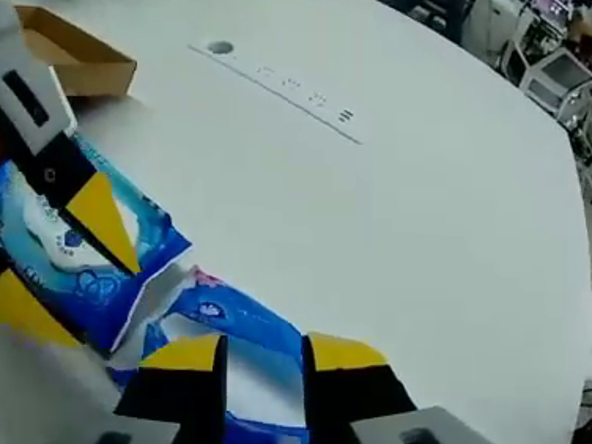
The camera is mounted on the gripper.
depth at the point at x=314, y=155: 35.3 cm
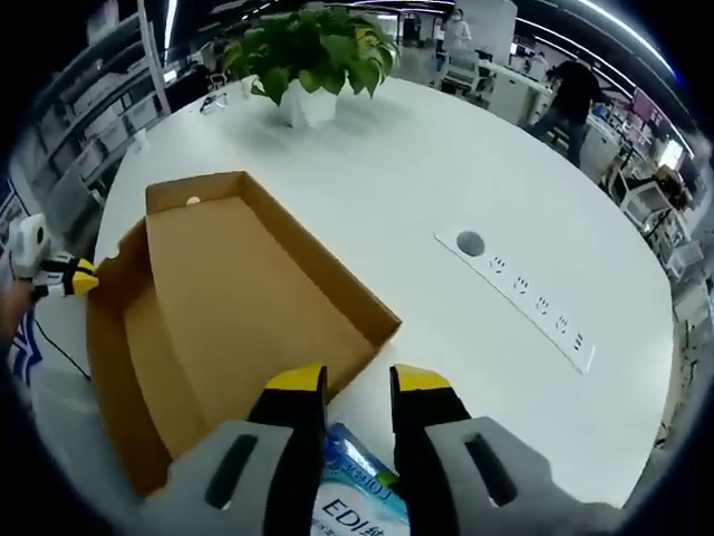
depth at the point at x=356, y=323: 21.3 cm
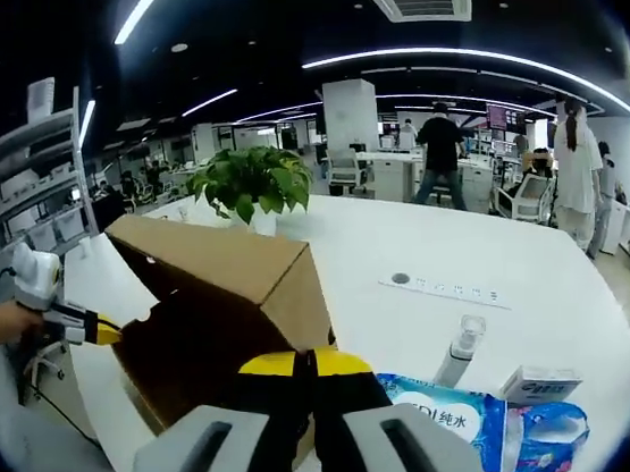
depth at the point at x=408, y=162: 286.3 cm
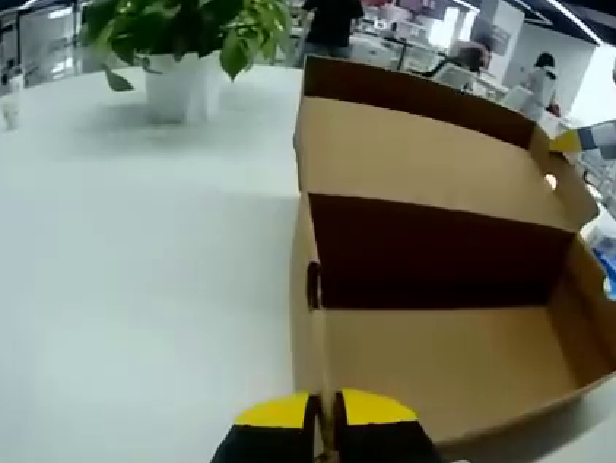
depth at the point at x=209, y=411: 16.4 cm
